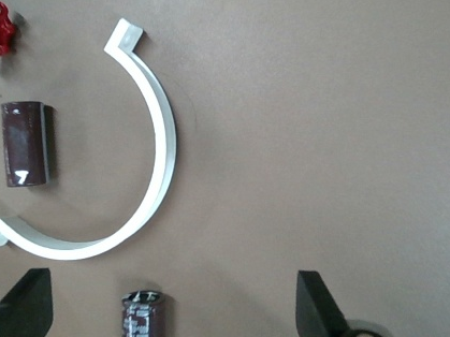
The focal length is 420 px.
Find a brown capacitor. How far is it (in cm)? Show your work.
Location: (145, 305)
Edges: (122, 331), (164, 331)
Size in pixels = 164 - 122 = 42 px
Physical size ~ 2.8 cm
Distance = focal length * physical size / size in pixels = 420 * 2.8 / 42 = 28.0 cm
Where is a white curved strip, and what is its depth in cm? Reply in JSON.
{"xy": [6, 230], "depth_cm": 30.2}
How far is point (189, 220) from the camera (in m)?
0.294
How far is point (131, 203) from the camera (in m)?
0.304
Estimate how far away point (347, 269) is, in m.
0.270
